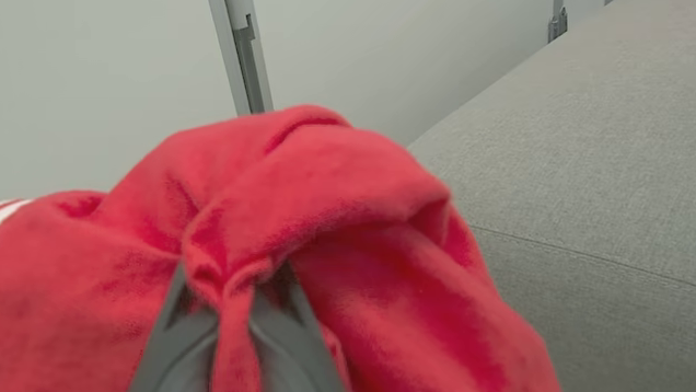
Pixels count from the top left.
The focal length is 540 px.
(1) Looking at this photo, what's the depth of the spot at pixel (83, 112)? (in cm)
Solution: Approximately 54.3 cm.
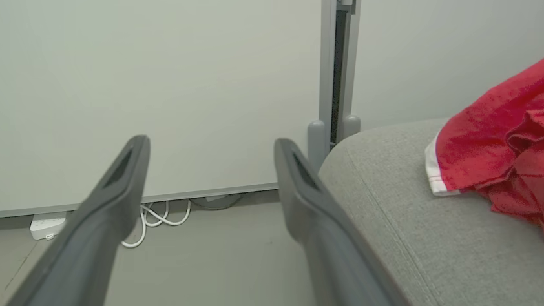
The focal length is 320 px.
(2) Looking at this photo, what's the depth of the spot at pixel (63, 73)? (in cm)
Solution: Approximately 59.0 cm.
